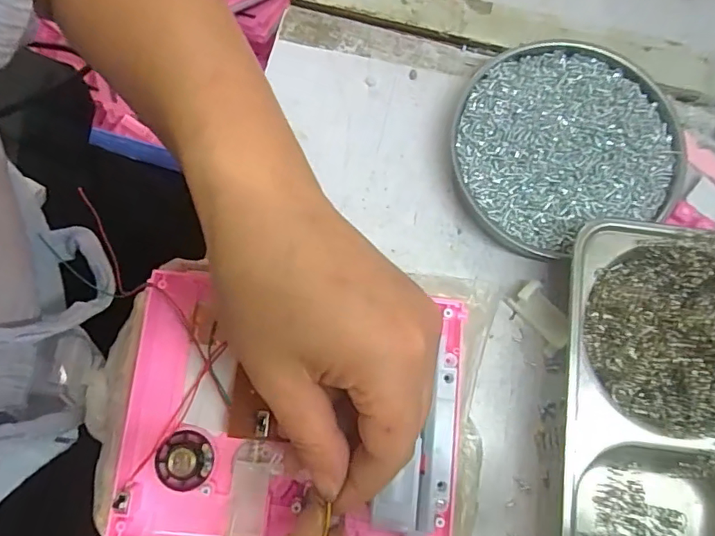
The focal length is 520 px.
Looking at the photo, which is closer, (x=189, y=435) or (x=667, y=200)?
(x=189, y=435)

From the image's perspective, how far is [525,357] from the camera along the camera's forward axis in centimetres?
30.7

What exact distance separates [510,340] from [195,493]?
0.19m

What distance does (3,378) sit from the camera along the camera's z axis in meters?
0.25

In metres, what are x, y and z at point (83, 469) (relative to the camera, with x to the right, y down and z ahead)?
(-0.198, 0.145, 0.376)

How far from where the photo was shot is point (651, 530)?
284 millimetres

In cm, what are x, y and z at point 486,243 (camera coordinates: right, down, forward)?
(8.0, -1.5, 32.1)

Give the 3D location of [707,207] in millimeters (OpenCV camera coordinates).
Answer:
(216, -37, 322)

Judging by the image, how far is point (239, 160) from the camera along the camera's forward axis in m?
0.19

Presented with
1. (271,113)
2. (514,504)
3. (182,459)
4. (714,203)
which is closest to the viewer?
(271,113)

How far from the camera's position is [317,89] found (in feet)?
1.10

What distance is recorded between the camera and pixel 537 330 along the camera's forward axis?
1.014 ft

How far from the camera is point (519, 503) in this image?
0.29 m

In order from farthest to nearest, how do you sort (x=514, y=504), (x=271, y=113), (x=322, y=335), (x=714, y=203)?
(x=714, y=203), (x=514, y=504), (x=271, y=113), (x=322, y=335)

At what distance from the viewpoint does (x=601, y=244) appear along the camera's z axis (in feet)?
0.90

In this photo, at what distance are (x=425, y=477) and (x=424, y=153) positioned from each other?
19.2 cm

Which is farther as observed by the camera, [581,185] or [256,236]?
[581,185]

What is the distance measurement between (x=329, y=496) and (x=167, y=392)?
0.11 meters

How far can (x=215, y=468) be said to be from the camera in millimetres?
262

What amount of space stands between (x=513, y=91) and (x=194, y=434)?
265mm

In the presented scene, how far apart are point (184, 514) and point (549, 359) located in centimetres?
21.5

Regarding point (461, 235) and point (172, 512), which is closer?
point (172, 512)

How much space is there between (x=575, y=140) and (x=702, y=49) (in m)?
0.12
